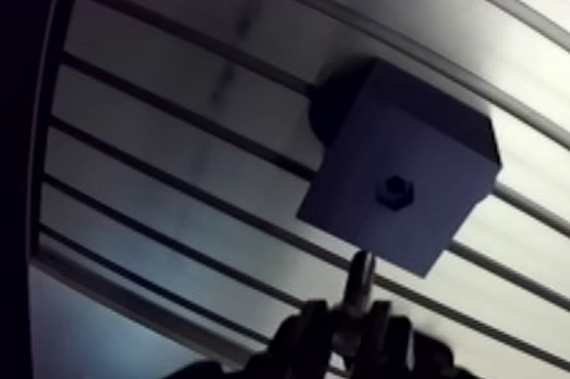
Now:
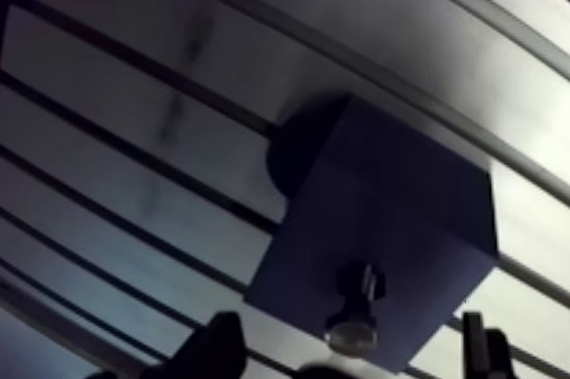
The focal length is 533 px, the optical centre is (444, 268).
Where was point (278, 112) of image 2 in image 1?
[316, 75]
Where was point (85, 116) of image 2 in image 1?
[142, 89]
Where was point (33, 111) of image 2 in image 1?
[94, 86]
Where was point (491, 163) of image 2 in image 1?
[491, 109]
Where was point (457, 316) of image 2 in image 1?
[469, 246]
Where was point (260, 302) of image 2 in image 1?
[312, 215]
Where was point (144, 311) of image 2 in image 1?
[189, 266]
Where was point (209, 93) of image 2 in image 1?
[256, 62]
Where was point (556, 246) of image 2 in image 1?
[549, 178]
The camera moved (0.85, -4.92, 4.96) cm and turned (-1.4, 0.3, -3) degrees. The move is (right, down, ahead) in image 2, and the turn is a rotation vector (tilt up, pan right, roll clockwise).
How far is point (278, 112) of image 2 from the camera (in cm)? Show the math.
Same point in image 1: (316, 75)
Lens distortion: too large to triangulate
Depth by eye ≈ 23.0 cm
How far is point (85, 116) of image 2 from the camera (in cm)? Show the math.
Same point in image 1: (142, 89)
Lens distortion: too large to triangulate
Depth by eye ≈ 23.3 cm
